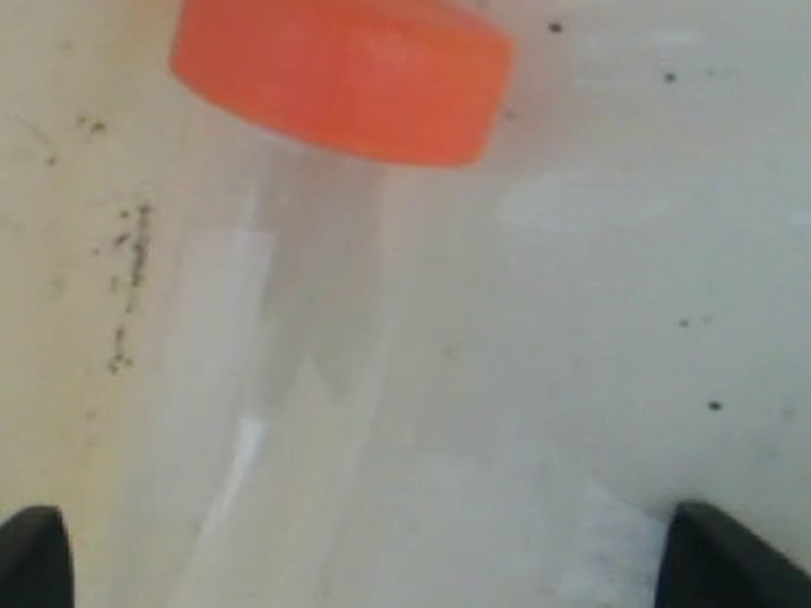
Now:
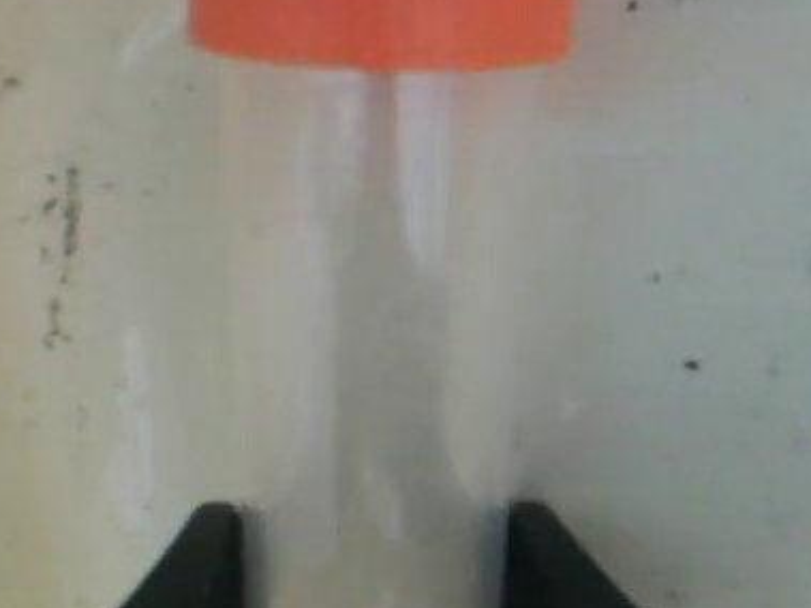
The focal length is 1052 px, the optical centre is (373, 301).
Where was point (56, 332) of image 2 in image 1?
[120, 357]
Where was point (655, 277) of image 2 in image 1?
[690, 326]
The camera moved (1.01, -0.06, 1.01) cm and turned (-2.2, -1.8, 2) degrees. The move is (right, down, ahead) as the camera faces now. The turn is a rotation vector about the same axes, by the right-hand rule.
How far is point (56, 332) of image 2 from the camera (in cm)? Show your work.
Match in image 1: (120, 357)
Lens distortion: small
With the camera's turn undone = (120, 357) rotated by (2.2, 1.8, -2) degrees = (156, 324)
Shift in x = 156 - 56 = 100 px
Pixels from centre = 156 - 373 = -217 px
Depth = (focal length * move right - pixels from centre * move ahead) / shift = (1052 * 1.01 - (-217) * 1.01) / 100 = (1062.52 - (-219.17)) / 100 = 1281.69 / 100 = 12.8 cm
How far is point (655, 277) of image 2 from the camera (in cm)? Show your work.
Match in image 1: (690, 326)
Lens distortion: small
With the camera's turn undone = (690, 326) rotated by (2.2, 1.8, -2) degrees = (726, 274)
Shift in x = 726 - 655 = 71 px
Pixels from centre = 726 - 373 = 353 px
Depth = (focal length * move right - pixels from centre * move ahead) / shift = (1052 * 1.01 - 353 * 1.01) / 71 = (1062.52 - 356.53) / 71 = 705.99 / 71 = 9.9 cm
